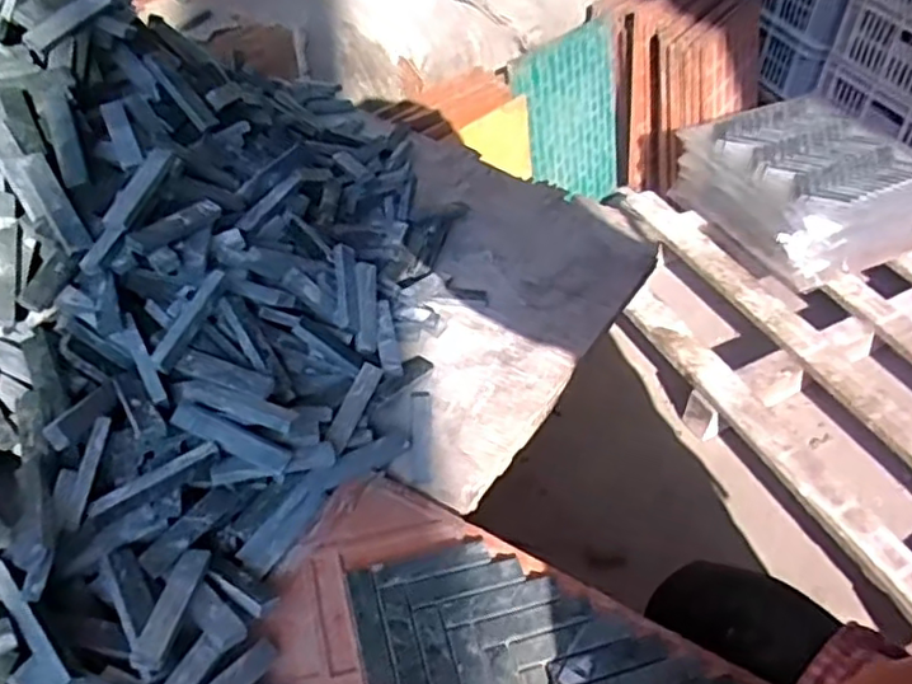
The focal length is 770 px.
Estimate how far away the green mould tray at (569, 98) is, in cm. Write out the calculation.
Edge pixels: (588, 21), (596, 200)
True span ≈ 33.0 cm
Span in pixels = sqrt((596 - 588)^2 + (200 - 21)^2) = 179 px
Distance from the camera = focal length * true span / span in pixels = 770 * 33.0 / 179 = 142.0 cm
